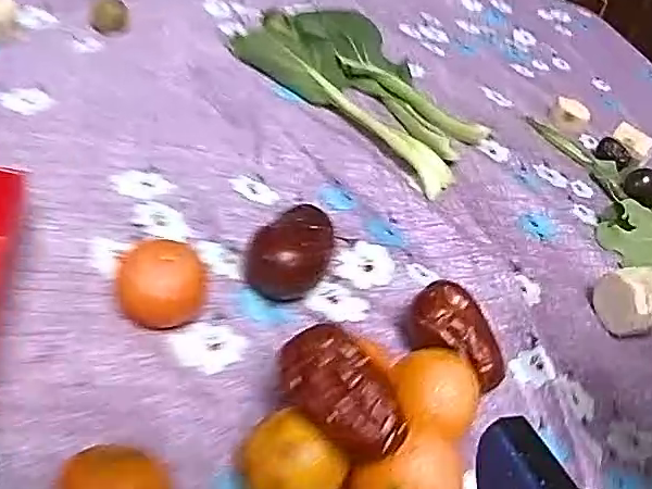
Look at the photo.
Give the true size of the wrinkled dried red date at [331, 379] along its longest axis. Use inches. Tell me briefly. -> Somewhere around 1.7 in.
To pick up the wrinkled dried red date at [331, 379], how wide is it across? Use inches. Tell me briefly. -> That'd be about 0.9 in.
